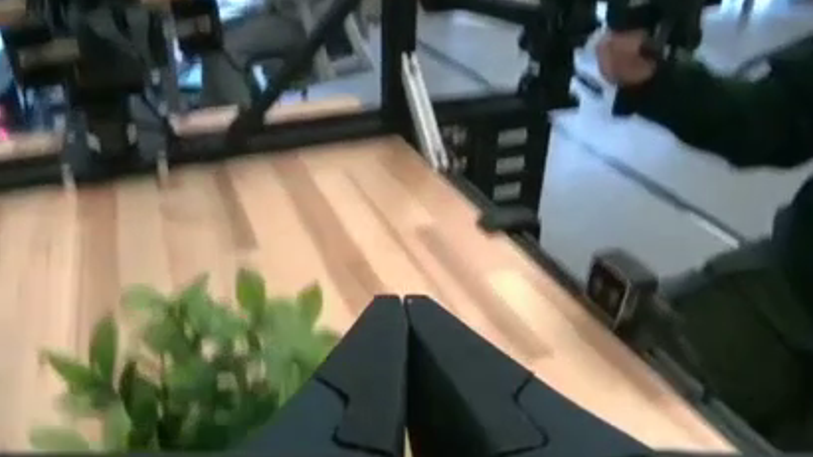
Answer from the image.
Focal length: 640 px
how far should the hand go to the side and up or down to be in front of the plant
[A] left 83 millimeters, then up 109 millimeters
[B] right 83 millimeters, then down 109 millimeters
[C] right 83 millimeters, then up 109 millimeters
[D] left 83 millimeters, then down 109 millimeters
D

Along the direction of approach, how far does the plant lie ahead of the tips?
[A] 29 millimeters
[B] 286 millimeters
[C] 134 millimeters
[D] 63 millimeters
C

